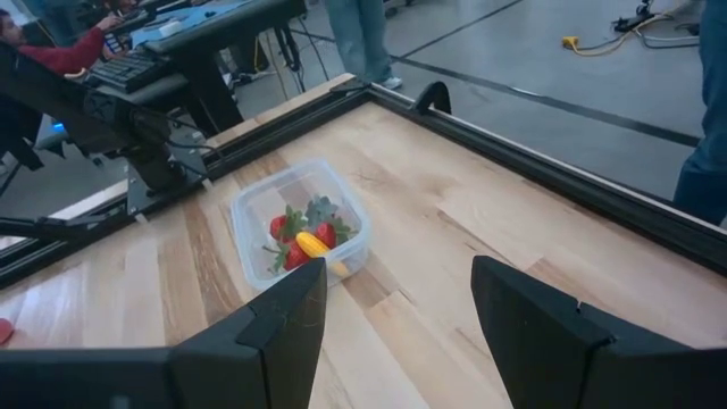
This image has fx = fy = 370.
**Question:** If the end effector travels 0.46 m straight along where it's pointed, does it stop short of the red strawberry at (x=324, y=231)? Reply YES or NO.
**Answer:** NO

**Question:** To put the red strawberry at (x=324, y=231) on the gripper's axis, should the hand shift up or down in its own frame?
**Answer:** Down

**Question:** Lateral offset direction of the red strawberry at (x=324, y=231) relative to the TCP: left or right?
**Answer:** Left

